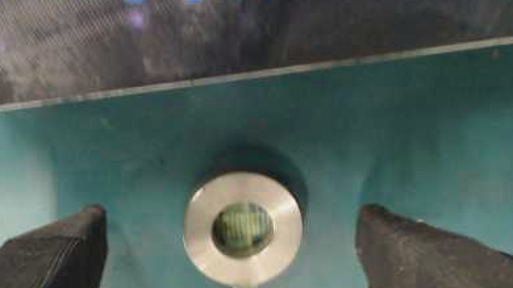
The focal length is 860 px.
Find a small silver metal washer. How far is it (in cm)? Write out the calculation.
Location: (242, 230)
Edge pixels: (187, 209), (297, 249)
Size in pixels = √((297 − 187)² + (249 − 209)²) = 117 px
True size ≈ 2.3 cm
Distance from the camera = focal length × true size / size in pixels = 860 × 2.3 / 117 = 16.9 cm
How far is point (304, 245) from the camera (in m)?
0.171
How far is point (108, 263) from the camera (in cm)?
17.3
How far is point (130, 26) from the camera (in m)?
0.133
